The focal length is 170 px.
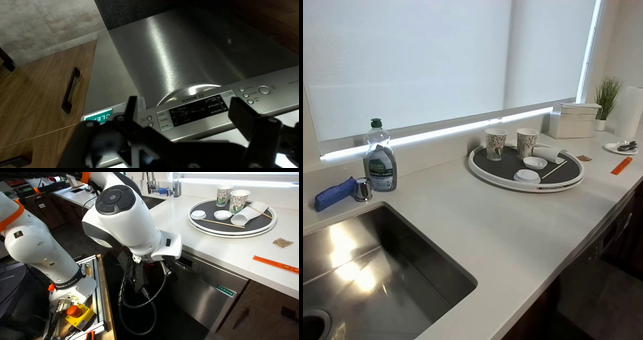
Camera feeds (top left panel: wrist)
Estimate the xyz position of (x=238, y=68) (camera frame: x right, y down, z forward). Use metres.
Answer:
(0.230, -0.043, 0.448)

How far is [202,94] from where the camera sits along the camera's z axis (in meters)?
0.402

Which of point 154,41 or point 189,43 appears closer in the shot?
point 189,43

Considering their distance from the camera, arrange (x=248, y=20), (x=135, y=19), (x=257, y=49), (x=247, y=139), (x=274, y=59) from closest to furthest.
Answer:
1. (x=247, y=139)
2. (x=274, y=59)
3. (x=257, y=49)
4. (x=248, y=20)
5. (x=135, y=19)

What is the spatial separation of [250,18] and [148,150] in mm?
731

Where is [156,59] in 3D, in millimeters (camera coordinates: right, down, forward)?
(21, -87, 583)

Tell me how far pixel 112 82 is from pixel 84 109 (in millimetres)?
119

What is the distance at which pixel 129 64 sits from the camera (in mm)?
603

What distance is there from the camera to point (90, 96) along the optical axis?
0.523 metres

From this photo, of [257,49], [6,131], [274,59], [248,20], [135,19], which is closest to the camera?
[274,59]

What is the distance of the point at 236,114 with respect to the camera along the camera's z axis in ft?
0.484

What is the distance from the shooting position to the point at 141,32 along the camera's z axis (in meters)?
0.782

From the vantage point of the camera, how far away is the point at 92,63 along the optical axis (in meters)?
0.723

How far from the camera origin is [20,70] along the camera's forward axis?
0.891 meters

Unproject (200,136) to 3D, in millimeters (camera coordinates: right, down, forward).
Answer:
(100, 105, 346)

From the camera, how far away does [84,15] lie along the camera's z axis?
92.4 centimetres

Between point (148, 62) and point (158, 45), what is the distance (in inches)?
4.52

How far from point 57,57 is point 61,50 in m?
0.158

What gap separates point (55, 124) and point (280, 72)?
0.610m

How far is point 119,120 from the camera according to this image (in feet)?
0.368

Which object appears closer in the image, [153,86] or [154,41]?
[153,86]

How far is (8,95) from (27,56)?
385 mm

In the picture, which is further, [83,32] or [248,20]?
[83,32]
